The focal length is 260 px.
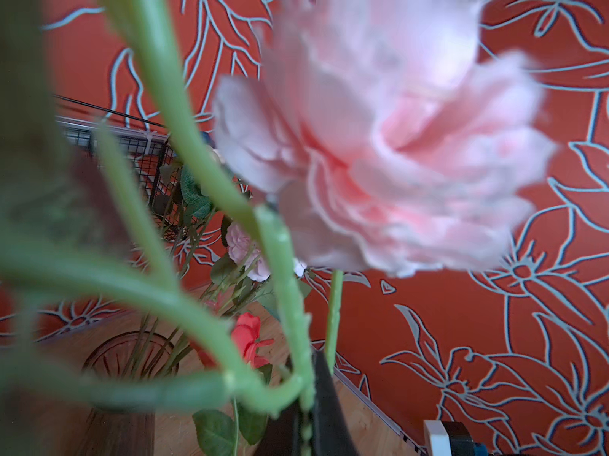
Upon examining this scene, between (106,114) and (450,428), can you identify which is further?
(106,114)

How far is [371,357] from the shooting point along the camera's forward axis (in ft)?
2.40

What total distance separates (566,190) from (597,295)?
192 millimetres

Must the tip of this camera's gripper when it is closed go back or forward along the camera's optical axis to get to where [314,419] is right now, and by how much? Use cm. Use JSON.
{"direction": "back", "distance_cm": 2.9}

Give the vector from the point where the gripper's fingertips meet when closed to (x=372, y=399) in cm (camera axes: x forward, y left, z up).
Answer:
(65.0, -19.4, -40.9)

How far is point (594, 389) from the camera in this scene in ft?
1.64

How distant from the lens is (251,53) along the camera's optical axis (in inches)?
21.27

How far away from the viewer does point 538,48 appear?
48.0 cm

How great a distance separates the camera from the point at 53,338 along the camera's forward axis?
1.643ft

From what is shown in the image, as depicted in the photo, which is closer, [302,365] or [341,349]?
[302,365]

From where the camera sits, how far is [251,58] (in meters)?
0.54

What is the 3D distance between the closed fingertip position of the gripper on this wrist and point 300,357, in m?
0.02

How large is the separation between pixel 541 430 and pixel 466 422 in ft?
0.46

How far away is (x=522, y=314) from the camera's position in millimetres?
543

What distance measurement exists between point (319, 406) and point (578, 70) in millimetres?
703

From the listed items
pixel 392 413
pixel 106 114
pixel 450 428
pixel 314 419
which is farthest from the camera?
pixel 392 413

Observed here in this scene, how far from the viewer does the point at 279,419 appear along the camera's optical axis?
0.07m

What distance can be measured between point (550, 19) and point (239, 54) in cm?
59.9

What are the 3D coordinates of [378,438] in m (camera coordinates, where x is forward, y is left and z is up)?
(0.603, -0.170, -0.451)

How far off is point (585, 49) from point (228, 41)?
0.66m

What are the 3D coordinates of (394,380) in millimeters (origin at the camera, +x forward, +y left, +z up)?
(705, -245, -385)

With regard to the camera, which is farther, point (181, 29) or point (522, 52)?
point (522, 52)

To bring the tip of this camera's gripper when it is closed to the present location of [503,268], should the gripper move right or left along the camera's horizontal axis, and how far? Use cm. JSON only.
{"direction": "right", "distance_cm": 42.7}

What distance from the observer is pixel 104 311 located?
1.882 ft

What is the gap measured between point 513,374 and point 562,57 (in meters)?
0.60

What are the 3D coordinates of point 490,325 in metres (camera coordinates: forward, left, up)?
(0.575, -0.414, -0.202)

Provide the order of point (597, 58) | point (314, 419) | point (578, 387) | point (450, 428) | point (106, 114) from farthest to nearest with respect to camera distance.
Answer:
point (578, 387) > point (597, 58) > point (106, 114) > point (450, 428) > point (314, 419)
